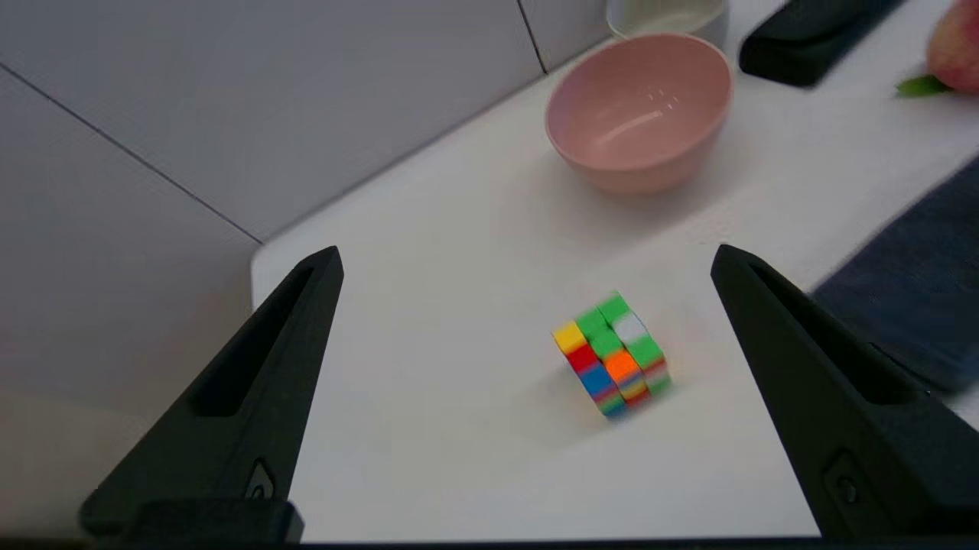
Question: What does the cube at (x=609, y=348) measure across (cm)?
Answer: 5.4 centimeters.

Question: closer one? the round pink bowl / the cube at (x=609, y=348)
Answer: The cube.

